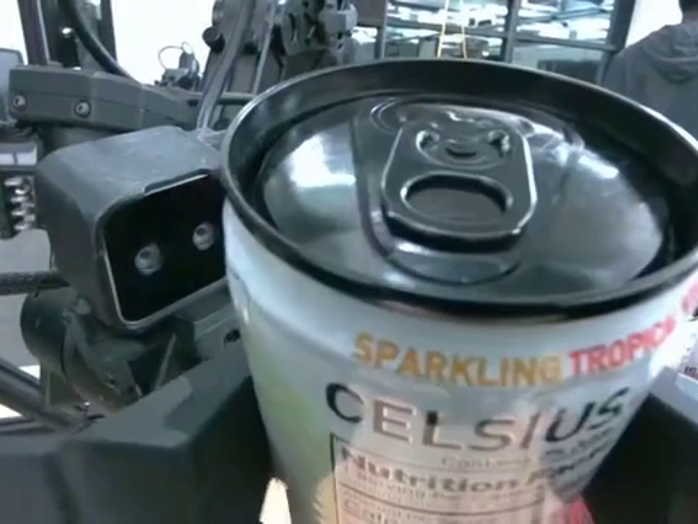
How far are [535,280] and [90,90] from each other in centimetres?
18.7

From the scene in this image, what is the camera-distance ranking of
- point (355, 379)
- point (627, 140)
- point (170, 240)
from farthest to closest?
1. point (170, 240)
2. point (627, 140)
3. point (355, 379)

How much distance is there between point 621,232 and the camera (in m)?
0.065

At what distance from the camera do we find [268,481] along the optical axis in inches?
3.44

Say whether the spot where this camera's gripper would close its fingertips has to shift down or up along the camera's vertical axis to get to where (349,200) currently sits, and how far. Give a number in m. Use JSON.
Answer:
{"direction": "up", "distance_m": 0.027}

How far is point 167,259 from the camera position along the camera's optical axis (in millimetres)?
149

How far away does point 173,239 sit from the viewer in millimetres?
147

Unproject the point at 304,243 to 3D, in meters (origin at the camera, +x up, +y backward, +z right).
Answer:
(0.003, -0.066, -0.006)

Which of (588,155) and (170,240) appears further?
(170,240)

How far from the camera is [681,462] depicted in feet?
0.195

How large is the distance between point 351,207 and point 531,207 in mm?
25

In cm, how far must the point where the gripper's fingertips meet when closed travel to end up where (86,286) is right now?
10.0

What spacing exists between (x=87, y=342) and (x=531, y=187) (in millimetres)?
146

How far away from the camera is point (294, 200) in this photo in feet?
0.231

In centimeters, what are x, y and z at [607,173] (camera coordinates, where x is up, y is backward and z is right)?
(1.4, -7.3, 4.2)

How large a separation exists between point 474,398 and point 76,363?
0.148 m

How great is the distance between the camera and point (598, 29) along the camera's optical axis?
275.7cm

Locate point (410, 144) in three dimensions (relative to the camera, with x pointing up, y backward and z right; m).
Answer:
(0.018, -0.073, 0.010)

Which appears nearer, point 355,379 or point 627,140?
point 355,379

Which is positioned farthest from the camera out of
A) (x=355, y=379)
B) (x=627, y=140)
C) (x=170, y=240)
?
(x=170, y=240)

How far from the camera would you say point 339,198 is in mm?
70

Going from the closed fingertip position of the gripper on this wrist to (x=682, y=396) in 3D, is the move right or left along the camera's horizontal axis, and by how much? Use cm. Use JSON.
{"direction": "right", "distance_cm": 3.0}

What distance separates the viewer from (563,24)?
2802 mm

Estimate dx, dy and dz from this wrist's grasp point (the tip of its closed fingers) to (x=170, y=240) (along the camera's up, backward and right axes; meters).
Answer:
(0.024, -0.038, -0.071)

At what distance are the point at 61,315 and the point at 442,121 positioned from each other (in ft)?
0.528

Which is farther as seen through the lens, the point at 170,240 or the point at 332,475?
the point at 170,240

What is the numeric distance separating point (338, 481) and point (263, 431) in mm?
20
